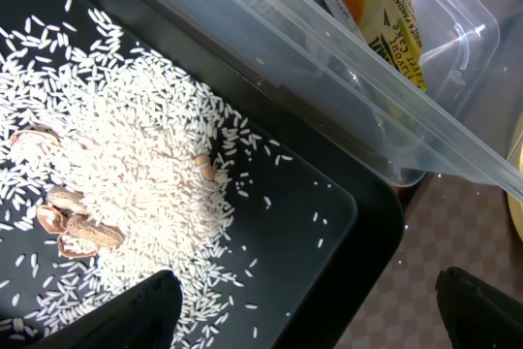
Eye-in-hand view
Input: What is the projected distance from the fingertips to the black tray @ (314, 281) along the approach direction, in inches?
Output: Estimated 3.2 inches.
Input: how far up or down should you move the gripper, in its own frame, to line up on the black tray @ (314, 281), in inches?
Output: You'd move 3.1 inches down.
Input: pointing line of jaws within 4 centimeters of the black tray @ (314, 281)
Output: No
